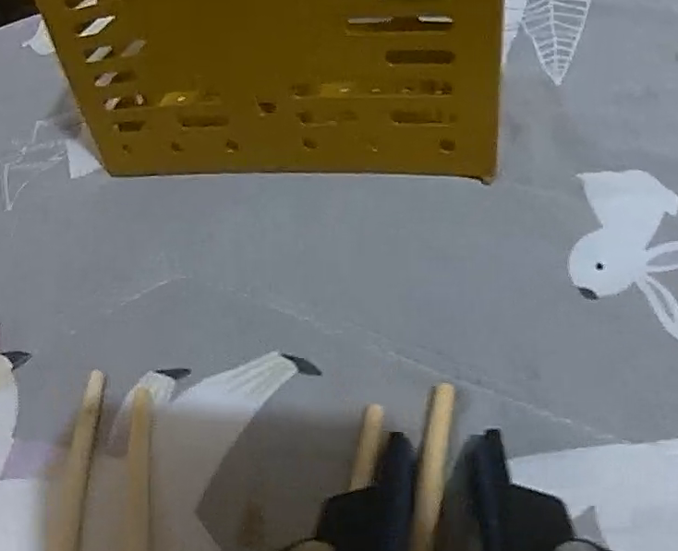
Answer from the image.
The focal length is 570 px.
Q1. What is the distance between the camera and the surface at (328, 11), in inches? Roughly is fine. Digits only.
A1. 6

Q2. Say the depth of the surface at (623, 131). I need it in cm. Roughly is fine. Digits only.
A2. 18

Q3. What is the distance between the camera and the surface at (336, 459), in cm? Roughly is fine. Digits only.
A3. 13

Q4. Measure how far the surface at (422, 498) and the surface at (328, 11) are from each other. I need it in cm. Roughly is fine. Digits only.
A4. 13

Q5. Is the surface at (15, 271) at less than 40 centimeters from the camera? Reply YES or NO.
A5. YES

